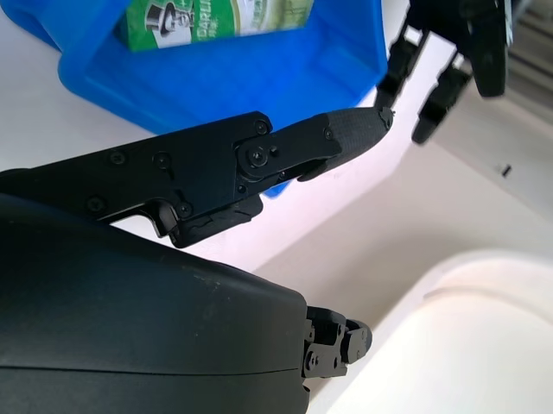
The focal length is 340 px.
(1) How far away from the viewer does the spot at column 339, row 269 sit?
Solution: ~0.693 m
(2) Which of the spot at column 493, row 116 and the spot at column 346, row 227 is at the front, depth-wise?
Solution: The spot at column 346, row 227
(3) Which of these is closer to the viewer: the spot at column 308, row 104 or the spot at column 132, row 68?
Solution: The spot at column 132, row 68
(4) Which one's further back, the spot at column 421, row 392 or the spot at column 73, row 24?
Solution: The spot at column 421, row 392
